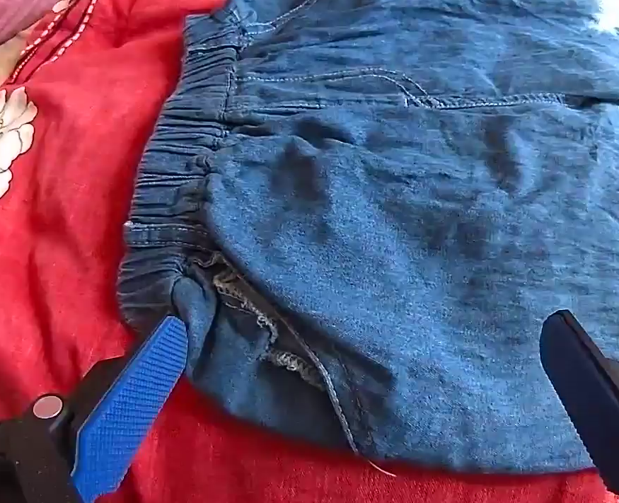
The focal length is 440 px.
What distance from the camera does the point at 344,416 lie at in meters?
0.135

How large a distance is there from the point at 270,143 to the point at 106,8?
0.825ft

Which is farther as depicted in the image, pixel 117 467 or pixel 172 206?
pixel 172 206

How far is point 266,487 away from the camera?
0.478 ft

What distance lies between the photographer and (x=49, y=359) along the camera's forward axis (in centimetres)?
16.2

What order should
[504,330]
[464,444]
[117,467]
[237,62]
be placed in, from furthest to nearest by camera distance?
1. [237,62]
2. [504,330]
3. [464,444]
4. [117,467]

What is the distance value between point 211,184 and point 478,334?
11.6 centimetres

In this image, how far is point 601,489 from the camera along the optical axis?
13.0 centimetres

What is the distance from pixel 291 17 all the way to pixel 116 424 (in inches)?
10.04

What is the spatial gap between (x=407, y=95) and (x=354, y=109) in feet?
0.108

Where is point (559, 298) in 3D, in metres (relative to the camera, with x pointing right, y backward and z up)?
(0.099, -0.153, -0.021)

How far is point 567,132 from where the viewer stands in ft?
0.614

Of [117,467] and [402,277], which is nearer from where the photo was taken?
[117,467]

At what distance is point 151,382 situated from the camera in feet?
0.317

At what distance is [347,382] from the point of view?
137mm

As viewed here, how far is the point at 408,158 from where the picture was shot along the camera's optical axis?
182 millimetres

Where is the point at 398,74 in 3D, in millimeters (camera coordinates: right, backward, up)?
(46, -215, 94)

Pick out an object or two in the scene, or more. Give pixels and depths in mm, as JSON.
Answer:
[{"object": "red floral quilt", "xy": [64, 171], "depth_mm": 205}]
